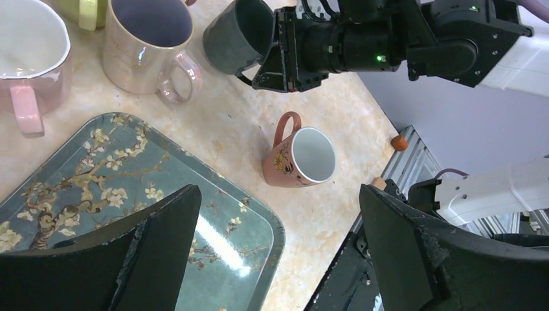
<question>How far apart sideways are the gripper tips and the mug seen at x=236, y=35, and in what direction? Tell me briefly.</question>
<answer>Roughly 56 mm left for the mug seen at x=236, y=35.</answer>
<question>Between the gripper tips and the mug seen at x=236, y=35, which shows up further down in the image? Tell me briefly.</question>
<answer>In the image, the gripper tips appear further down.</answer>
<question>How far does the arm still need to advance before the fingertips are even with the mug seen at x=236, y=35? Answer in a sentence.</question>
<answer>I'd say 273 mm.</answer>
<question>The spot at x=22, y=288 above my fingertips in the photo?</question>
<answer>No.</answer>
